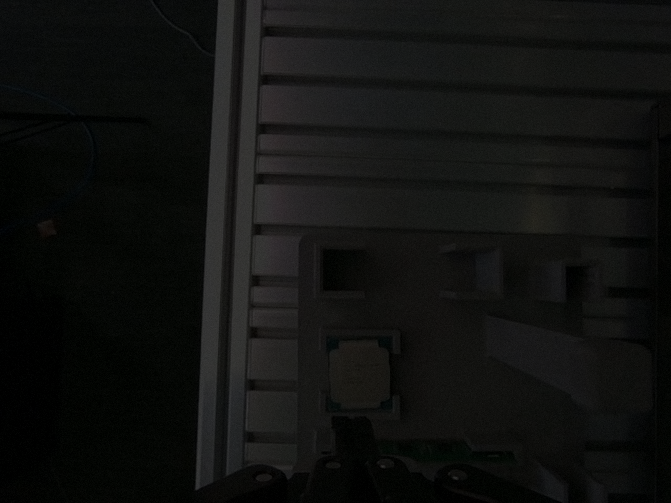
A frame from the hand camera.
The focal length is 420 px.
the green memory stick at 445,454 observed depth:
29.2 centimeters.
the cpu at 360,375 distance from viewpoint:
29.6 centimeters.
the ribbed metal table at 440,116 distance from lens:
32.6 centimeters.
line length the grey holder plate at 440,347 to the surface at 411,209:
10.8 centimeters.
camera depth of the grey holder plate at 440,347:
31.2 centimeters.
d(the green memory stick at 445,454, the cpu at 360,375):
8.2 centimeters.
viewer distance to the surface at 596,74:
32.7 centimeters.
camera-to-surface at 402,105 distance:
32.6 centimeters.
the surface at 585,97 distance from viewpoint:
32.8 centimeters.
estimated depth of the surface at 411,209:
32.2 centimeters.
